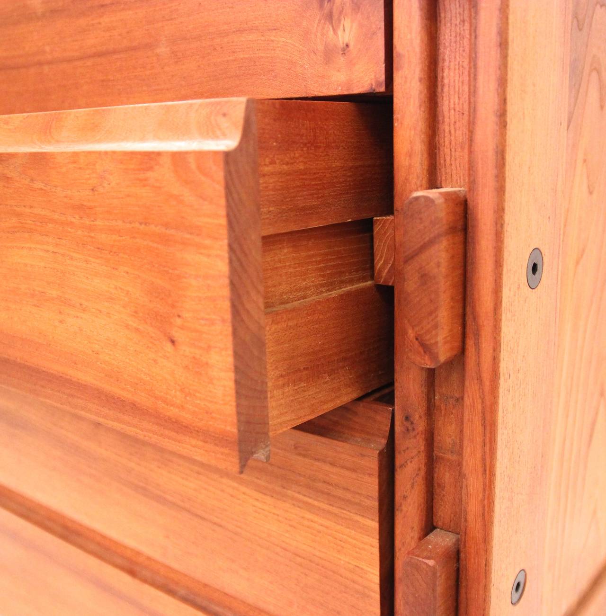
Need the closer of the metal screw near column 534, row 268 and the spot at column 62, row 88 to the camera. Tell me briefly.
The metal screw near column 534, row 268 is closer to the camera.
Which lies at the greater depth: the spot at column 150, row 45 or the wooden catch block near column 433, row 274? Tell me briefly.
The spot at column 150, row 45 sits farther back.
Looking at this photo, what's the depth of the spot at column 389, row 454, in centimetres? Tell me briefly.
About 44.4 centimeters from the camera.
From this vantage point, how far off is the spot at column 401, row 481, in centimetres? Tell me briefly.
43.6 centimeters, roughly.
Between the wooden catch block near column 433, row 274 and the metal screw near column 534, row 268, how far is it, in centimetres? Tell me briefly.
The distance is about 5.5 centimeters.
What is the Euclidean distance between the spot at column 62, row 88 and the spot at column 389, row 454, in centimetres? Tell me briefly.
About 24.3 centimeters.
